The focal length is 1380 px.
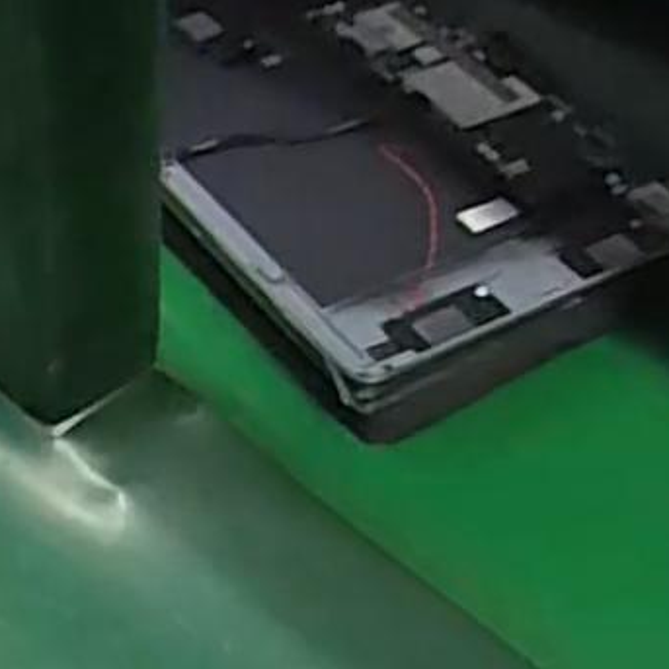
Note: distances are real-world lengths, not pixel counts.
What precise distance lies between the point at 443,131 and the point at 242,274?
4.47 inches

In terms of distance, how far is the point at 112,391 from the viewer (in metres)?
0.401

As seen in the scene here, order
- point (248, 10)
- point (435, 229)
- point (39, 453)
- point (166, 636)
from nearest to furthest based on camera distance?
1. point (166, 636)
2. point (39, 453)
3. point (435, 229)
4. point (248, 10)

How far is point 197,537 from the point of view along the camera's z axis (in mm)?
368

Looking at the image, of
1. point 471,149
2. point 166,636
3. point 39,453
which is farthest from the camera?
point 471,149

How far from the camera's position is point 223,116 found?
0.498 metres

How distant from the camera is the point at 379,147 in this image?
0.486 m

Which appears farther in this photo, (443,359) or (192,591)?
(443,359)

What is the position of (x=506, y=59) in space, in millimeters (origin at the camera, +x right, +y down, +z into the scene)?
(67, -107, 538)

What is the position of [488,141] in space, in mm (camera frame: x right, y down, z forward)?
(56, -70, 499)

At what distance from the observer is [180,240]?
0.439m

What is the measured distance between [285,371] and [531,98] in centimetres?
16.5

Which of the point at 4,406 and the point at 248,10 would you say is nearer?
the point at 4,406

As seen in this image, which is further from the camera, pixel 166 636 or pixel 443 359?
pixel 443 359

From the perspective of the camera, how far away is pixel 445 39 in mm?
547

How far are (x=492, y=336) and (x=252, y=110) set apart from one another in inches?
5.57

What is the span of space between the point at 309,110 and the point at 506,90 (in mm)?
77

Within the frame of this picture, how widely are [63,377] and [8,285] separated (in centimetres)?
3.5

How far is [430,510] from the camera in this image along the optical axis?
0.404 m

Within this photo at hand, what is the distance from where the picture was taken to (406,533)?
39.4 centimetres

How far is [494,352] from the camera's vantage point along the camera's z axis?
42.2 cm

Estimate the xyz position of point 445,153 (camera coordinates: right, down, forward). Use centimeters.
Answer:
(4.0, -6.5, 49.1)

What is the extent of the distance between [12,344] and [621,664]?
19.1cm
